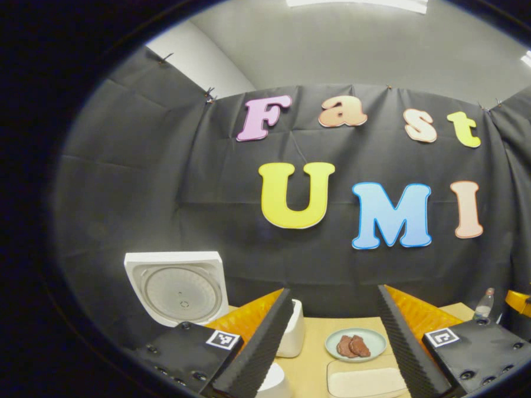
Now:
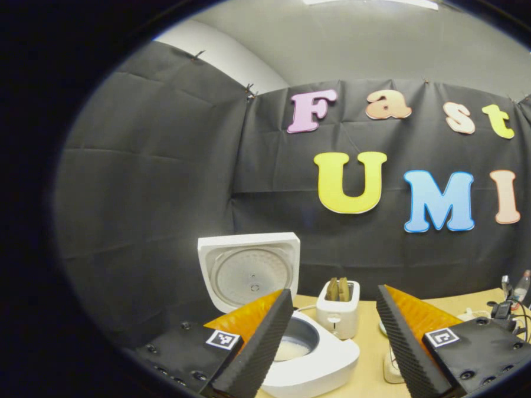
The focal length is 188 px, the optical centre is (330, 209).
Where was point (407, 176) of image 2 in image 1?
[356, 188]
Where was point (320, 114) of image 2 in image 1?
[271, 121]
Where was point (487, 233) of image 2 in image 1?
[445, 248]
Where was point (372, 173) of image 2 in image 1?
[318, 185]
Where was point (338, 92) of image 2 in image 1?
[293, 98]
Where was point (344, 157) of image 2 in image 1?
[290, 167]
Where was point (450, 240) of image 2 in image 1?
[404, 256]
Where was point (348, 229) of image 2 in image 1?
[293, 245]
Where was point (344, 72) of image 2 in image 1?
[312, 79]
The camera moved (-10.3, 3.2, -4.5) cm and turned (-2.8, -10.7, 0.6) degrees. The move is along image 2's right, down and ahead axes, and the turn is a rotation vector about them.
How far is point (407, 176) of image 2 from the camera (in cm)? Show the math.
In image 1: (356, 188)
Lens distortion: too large to triangulate
Depth ≈ 84.4 cm
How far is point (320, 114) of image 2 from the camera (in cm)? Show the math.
In image 1: (271, 121)
Lens distortion: too large to triangulate
Depth ≈ 96.8 cm
